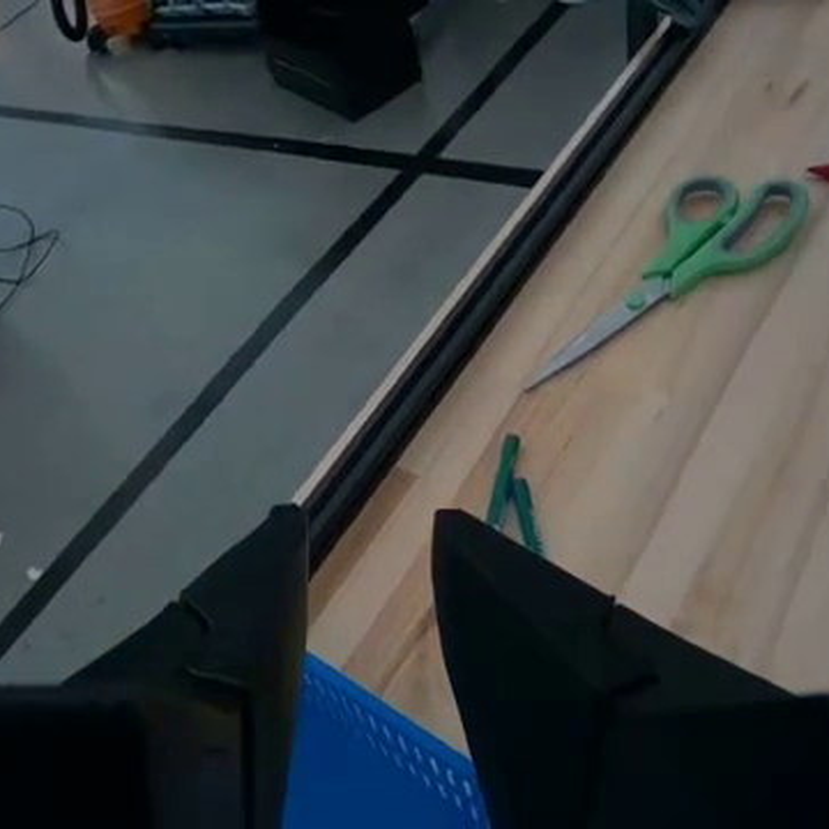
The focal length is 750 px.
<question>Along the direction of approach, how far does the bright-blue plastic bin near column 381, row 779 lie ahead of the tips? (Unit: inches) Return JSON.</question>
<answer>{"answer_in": 5.6}</answer>
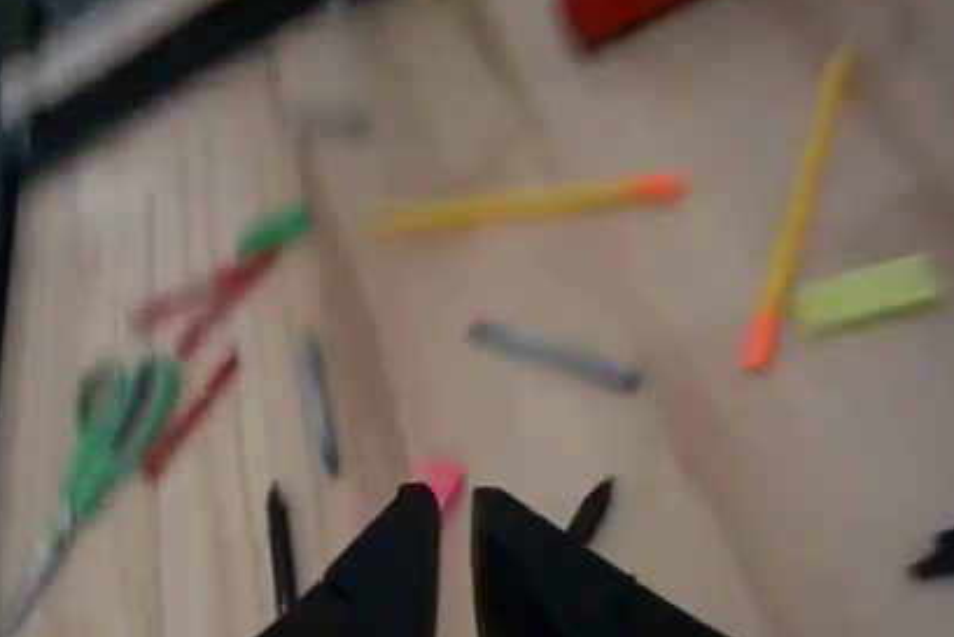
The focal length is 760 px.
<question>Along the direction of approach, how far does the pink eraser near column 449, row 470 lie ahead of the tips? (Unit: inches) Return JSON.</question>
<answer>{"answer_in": 8.3}</answer>
